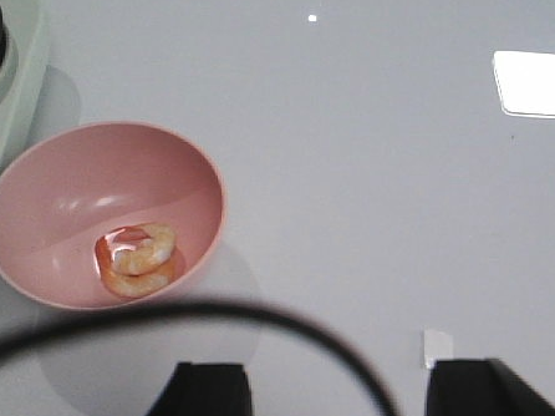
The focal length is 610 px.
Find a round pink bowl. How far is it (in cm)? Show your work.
Pixel: (101, 177)
Edges: (87, 126), (120, 305)
Apparent size = √((120 - 87)² + (305 - 126)²) = 182 px
True size ≈ 11.4 cm
Depth = focal length · true size / apparent size = 610 · 11.4 / 182 = 38.2 cm
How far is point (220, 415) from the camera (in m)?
0.102
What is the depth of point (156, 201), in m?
0.416
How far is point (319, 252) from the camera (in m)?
0.422
